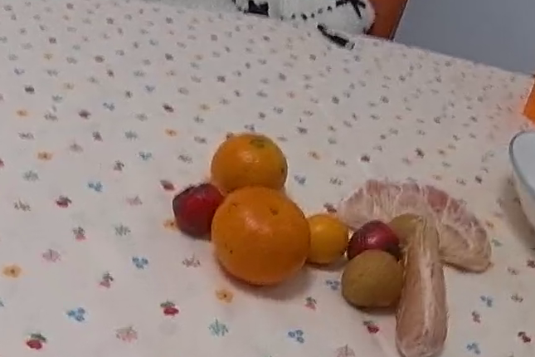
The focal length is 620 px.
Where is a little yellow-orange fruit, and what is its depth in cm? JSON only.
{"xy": [327, 237], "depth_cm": 28.5}
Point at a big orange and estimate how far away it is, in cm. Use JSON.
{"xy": [260, 237], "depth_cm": 25.2}
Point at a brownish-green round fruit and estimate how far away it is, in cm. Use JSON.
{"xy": [372, 278], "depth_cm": 26.7}
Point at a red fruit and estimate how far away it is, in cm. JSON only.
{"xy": [198, 207], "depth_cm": 27.7}
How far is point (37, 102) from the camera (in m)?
0.347
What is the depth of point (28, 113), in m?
0.334
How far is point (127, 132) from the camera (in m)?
0.345
